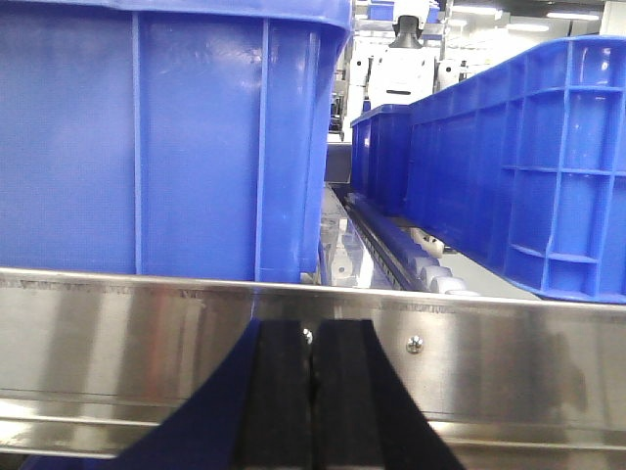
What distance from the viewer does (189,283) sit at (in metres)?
0.27

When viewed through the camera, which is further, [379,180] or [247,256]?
[379,180]

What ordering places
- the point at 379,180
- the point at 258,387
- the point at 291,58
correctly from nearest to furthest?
the point at 258,387 → the point at 291,58 → the point at 379,180

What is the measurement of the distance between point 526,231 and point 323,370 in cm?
27.1

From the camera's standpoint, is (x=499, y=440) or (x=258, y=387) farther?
(x=499, y=440)

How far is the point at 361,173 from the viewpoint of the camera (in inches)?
38.54

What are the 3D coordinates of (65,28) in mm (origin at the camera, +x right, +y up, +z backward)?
(-115, 89, -237)

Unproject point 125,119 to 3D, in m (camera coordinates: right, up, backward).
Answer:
(-0.090, 0.047, -0.247)

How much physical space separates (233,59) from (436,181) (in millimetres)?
350

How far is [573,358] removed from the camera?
0.27m

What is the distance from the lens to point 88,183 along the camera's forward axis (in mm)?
255

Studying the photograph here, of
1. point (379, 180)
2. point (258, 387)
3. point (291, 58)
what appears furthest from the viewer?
point (379, 180)

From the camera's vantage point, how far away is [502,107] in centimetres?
37.0

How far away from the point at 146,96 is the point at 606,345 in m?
0.28

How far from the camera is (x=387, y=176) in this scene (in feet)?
2.45

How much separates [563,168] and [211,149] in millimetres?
212

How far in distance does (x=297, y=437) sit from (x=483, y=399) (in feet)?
0.71

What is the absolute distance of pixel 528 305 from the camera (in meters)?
0.27

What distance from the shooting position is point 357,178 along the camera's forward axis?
1021 mm

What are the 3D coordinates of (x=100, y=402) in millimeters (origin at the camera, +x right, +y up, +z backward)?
(-107, -101, -257)

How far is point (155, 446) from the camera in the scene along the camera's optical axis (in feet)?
0.23

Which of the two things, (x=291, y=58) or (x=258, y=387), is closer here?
(x=258, y=387)

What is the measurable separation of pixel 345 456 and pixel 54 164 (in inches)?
9.45
